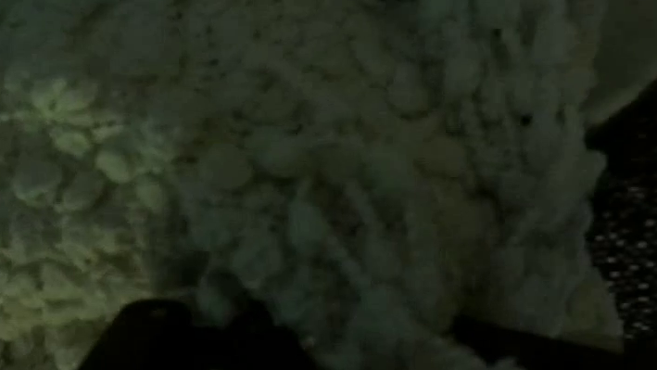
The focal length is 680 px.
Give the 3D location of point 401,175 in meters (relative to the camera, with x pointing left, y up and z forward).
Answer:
(-0.013, 0.002, 0.131)

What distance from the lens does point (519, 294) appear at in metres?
0.142

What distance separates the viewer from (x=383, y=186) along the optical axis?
0.426ft

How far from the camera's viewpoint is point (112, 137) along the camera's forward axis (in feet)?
0.410

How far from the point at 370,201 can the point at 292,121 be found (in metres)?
0.021

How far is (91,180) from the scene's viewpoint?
12.5 cm

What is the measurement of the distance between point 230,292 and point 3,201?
0.048 meters

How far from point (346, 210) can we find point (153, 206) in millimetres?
36

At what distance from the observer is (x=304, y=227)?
0.402ft

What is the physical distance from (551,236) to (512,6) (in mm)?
47

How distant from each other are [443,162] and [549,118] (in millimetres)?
23

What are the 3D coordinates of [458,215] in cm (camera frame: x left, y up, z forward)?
(-2.5, -0.6, 14.0)

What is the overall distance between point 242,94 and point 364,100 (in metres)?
0.025

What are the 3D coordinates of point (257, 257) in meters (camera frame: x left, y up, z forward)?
(0.013, -0.013, 0.122)

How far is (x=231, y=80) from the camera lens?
133 mm

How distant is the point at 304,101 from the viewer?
13.2cm

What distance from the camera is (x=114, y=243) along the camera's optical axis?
12.5 centimetres

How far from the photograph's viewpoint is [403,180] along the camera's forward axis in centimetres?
13.1
